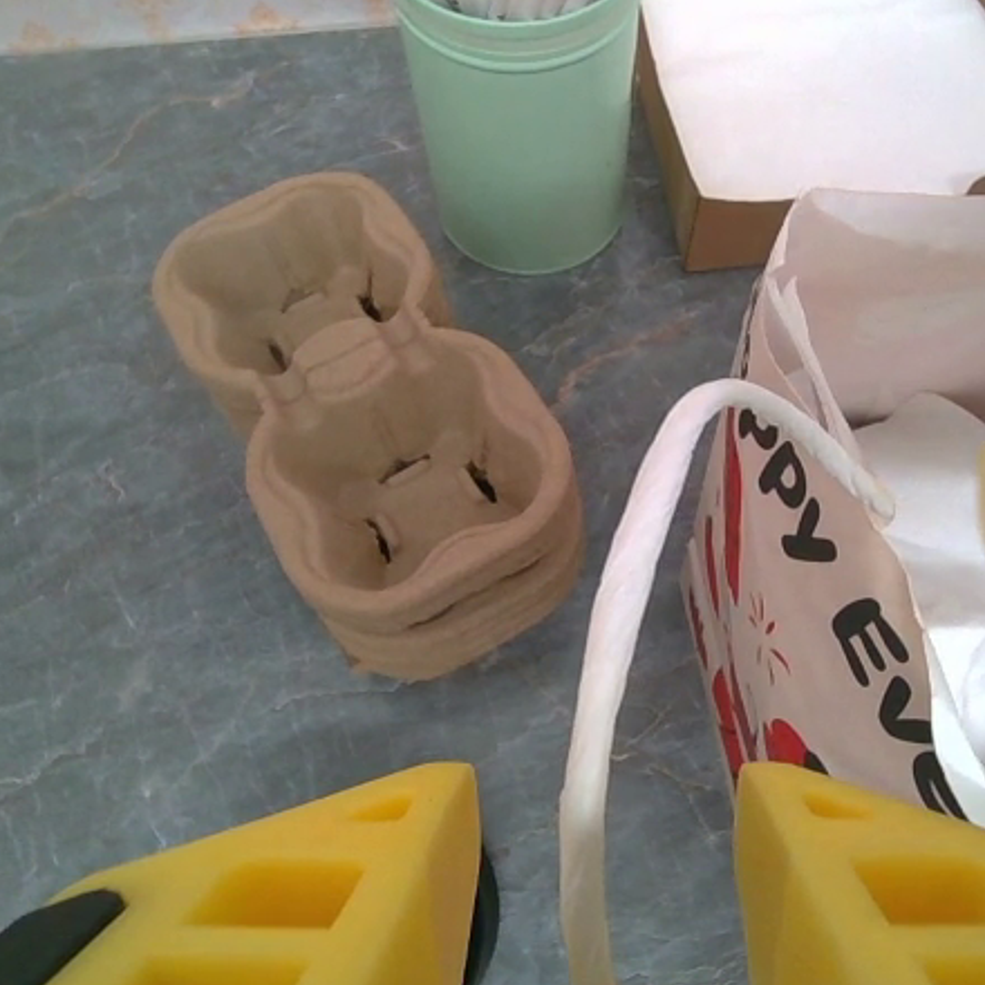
required lateral move for the brown cardboard carrier at (413, 489): left
measured depth of the brown cardboard carrier at (413, 489): 13.7 in
